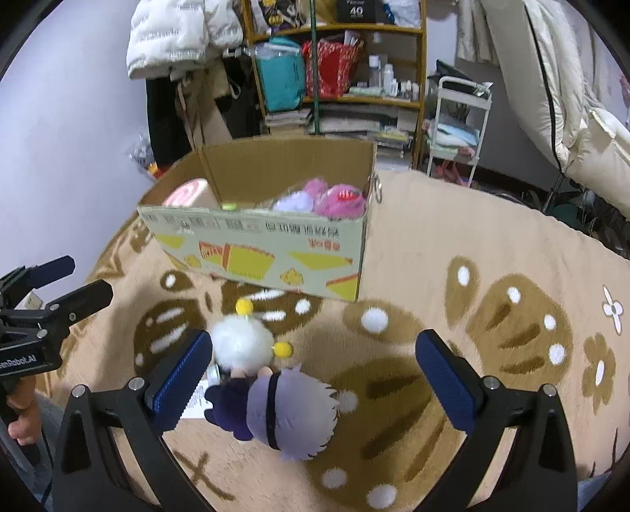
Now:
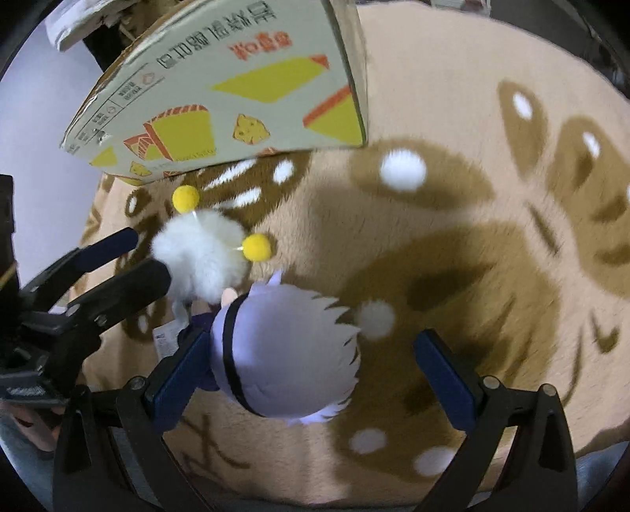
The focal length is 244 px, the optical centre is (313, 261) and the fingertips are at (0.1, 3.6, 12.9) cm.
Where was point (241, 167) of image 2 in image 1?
[273, 293]
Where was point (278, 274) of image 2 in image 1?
[298, 366]
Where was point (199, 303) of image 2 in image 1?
[238, 371]
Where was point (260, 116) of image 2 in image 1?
[303, 273]
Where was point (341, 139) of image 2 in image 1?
[343, 296]
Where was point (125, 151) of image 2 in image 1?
[193, 246]
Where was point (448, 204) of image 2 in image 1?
[398, 342]
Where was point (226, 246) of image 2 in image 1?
[265, 344]
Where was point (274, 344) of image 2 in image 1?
[298, 399]
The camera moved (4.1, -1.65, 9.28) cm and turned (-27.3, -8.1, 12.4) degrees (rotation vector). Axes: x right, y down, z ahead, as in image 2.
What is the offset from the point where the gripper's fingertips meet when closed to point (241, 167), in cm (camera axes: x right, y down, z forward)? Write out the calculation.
Same point in image 1: (273, 293)
Lens distortion: too large to triangulate
Depth by eye ≈ 16.6 cm
Right of the camera ≈ -5.4 cm
Down from the camera ≈ -7.0 cm
From the fingertips = (right, down, depth) - fingertips = (-5.4, -7.0, 16.6) - (0.1, 3.6, 12.9) = (-5.5, -10.6, 3.7) cm
Is that point where the fingertips would close? no
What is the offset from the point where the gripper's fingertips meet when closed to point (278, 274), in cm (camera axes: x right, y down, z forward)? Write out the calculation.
Same point in image 1: (298, 366)
Lens distortion: small
Without the rotation = (298, 366) rotated by (27.3, 8.1, -12.4) degrees = (342, 242)
Shift in x = 342 - 278 = 64 px
Pixels from centre = 342 - 313 = 29 px
Depth = (focal length × move right - pixels from centre × move ahead) / shift = (244 × 4.1 - 29 × 9.28) / 64 = (1000.4 - 269.12) / 64 = 731.28 / 64 = 11.4 cm
Right of the camera = (x - centre x) × depth / focal length = (278 - 313) × 11.4 / 244 = -1.6 cm
Down from the camera = (y - centre y) × depth / focal length = (274 - 261) × 11.4 / 244 = 0.6 cm
From the fingertips = (right, down, depth) - fingertips = (-1.6, 0.6, 11.4) - (0.1, 3.6, 12.9) = (-1.7, -3.0, -1.5) cm
Is that point where the fingertips would close? no
